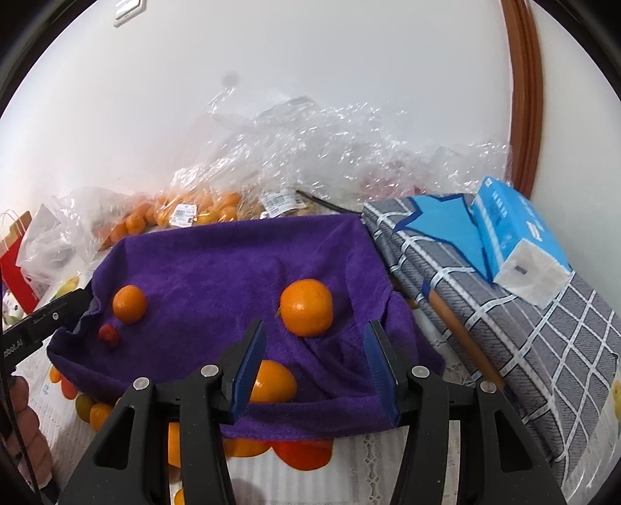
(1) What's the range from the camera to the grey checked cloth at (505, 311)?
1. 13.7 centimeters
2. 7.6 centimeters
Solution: 1.
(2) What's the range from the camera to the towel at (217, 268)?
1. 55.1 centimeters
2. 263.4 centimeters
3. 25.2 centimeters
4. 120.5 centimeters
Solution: 3.
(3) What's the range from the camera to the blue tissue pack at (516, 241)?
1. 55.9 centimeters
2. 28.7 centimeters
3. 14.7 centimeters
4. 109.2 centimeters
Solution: 3.
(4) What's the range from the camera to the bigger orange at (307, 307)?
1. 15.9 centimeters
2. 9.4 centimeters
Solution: 1.
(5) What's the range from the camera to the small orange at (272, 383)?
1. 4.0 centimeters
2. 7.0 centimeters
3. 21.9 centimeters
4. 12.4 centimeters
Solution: 4.
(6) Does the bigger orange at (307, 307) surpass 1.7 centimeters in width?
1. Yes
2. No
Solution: 1.
